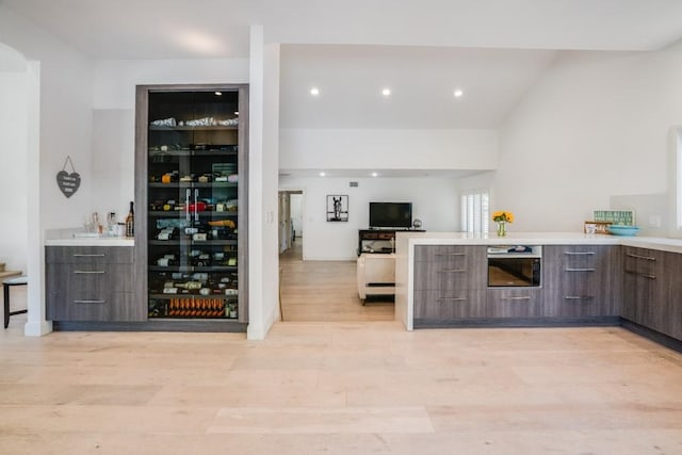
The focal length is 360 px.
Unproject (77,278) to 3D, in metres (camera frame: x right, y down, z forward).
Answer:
(-2.40, 0.46, 3.26)

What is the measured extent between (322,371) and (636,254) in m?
2.94

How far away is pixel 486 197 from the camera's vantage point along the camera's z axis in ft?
26.5

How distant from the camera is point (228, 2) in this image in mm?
2773

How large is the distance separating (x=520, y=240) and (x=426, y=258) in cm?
90

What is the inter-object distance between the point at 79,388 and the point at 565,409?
117 inches

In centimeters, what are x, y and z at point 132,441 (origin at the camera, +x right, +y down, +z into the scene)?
(-103, 106, 177)

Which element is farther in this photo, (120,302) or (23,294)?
(23,294)

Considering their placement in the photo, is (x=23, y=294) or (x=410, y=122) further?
(x=410, y=122)

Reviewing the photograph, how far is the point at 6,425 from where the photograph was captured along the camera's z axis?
1905 millimetres

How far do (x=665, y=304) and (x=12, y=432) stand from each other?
4.47 m

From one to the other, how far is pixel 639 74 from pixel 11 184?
8.11 metres

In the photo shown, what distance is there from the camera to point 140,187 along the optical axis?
325 centimetres

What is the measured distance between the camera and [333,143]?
24.0 ft

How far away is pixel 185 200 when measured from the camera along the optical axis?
3477mm

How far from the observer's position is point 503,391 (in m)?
2.25

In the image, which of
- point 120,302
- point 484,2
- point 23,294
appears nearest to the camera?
point 484,2

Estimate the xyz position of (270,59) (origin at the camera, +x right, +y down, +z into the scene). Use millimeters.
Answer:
(-681, -1618, 3441)

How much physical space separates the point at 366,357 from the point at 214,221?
1.91 m

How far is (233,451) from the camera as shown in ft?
5.58

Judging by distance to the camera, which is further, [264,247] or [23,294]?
[23,294]

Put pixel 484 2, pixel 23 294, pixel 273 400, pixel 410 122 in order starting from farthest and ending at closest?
pixel 410 122
pixel 23 294
pixel 484 2
pixel 273 400

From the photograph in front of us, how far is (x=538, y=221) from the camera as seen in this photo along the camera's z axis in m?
5.76
